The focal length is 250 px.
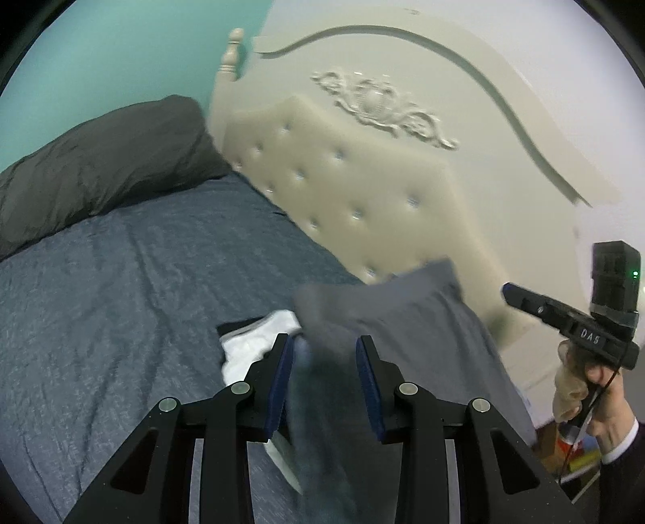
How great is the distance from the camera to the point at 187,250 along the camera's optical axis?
0.52 meters

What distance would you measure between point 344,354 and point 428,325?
94mm

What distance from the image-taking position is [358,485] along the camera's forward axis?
0.349 feet

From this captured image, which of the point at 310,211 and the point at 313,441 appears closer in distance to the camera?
the point at 313,441

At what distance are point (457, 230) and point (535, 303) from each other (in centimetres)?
27.4

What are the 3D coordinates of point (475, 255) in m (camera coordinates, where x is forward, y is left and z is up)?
(0.392, -0.275, 0.035)

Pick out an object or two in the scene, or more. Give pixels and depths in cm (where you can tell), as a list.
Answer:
- cream tufted headboard (363,190): 50.2 cm
- blue bedsheet (120,282): 40.2 cm
- grey garment (403,313): 20.4 cm
- dark grey rolled duvet (101,160)

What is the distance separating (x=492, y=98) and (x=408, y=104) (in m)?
0.17

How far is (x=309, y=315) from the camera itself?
6.50 inches

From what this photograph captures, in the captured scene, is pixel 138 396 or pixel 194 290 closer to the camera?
pixel 138 396

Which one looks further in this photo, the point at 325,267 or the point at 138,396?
the point at 325,267

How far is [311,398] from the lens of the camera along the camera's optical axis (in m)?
0.14

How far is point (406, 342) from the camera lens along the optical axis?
0.19 m

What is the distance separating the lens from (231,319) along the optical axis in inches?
17.73

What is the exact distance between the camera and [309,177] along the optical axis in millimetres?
584

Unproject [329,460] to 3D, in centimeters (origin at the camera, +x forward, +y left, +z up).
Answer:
(11.9, -0.3, -11.0)

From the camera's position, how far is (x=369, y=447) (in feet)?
0.39

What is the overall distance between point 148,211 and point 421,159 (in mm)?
694
